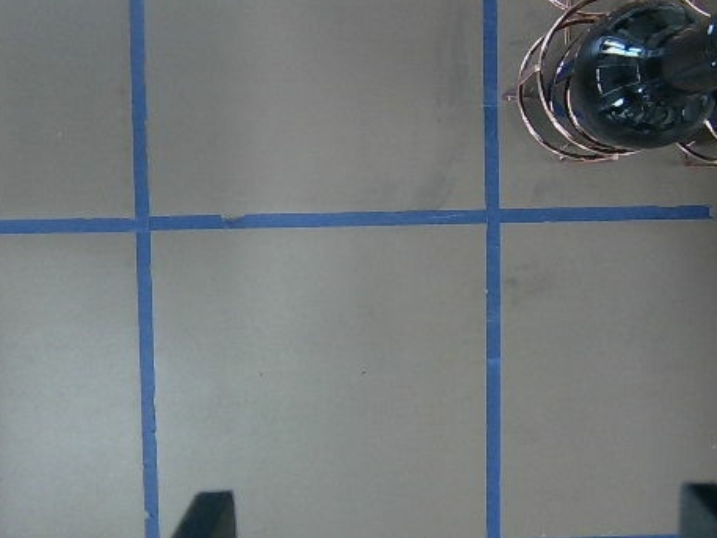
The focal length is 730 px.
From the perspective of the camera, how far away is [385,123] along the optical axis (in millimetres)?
498

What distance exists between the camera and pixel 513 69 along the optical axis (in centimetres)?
48.9

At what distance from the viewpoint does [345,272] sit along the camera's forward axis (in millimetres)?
511

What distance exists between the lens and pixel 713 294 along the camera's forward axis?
0.50 meters

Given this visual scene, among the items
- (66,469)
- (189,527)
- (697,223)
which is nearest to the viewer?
(189,527)

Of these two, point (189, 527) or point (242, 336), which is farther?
point (242, 336)

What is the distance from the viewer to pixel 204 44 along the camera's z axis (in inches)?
19.58

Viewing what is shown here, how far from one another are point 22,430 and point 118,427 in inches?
2.67

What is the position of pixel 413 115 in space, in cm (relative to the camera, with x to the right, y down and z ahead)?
(3.8, -10.7, 49.6)

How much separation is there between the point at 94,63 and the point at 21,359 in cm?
21.4

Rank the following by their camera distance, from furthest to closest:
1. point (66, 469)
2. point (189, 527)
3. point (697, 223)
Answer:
point (66, 469), point (697, 223), point (189, 527)

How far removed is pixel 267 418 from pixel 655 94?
1.118 ft

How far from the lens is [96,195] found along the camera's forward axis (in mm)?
513

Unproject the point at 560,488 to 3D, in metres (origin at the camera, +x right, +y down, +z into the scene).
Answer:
(0.146, 0.158, 0.522)

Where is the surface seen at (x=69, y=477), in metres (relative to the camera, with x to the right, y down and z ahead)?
(-0.204, 0.148, 0.537)

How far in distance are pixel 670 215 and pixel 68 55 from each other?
432 mm

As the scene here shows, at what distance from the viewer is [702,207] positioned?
494 millimetres

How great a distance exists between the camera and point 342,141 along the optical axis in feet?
1.64

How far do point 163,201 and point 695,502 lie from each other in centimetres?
43.4

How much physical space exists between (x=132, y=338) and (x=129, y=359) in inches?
0.62

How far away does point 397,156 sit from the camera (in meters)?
0.50
